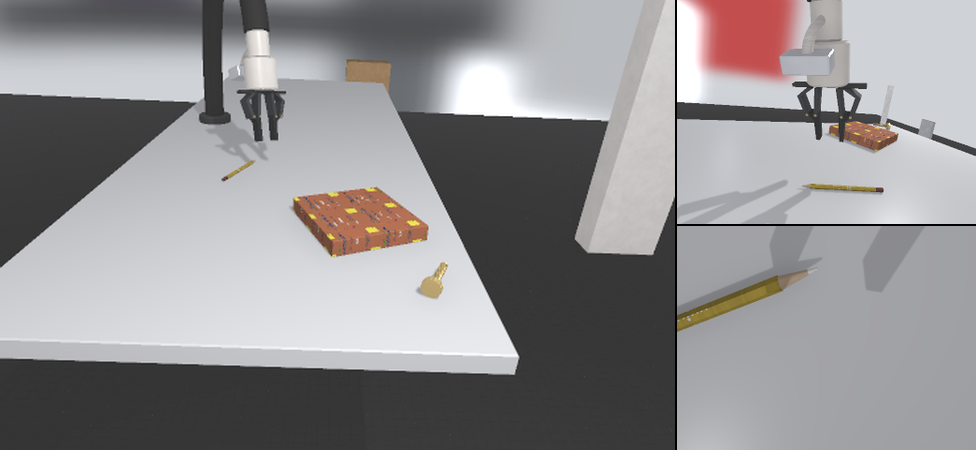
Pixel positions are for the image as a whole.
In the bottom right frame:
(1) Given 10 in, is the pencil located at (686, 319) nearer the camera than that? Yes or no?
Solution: Yes.
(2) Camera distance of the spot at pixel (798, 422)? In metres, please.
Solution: The depth is 0.203 m.
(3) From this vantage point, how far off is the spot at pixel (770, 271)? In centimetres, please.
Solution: I'd say 17.7 cm.
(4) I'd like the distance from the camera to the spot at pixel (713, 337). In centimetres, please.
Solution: The camera is 18.6 cm from the spot at pixel (713, 337).
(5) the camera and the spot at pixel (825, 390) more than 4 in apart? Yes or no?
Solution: Yes.
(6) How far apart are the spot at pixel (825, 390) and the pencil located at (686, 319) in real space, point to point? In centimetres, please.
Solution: They're about 7.9 cm apart.
